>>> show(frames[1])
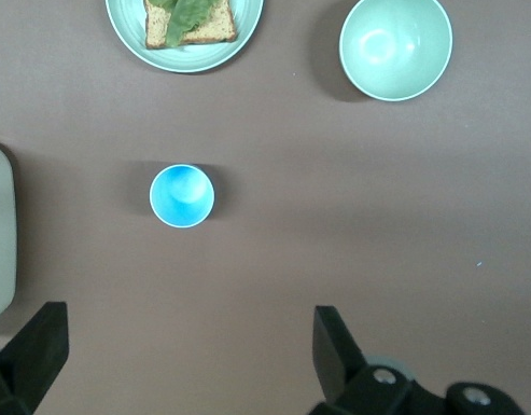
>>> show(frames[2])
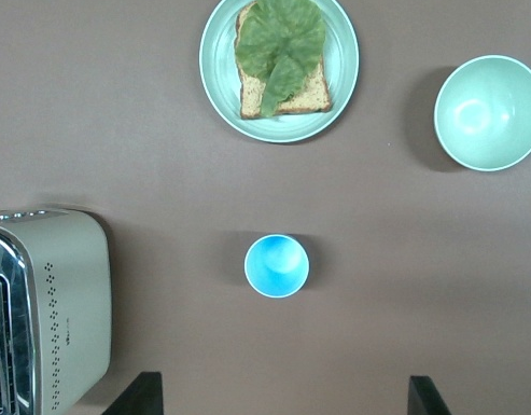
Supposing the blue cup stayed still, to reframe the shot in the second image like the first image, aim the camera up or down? Down.
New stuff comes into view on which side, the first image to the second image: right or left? Left.
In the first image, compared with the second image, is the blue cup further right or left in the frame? Left.
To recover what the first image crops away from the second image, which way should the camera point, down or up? Up.
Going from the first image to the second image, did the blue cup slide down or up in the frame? Down.
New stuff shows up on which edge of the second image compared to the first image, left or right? Left.
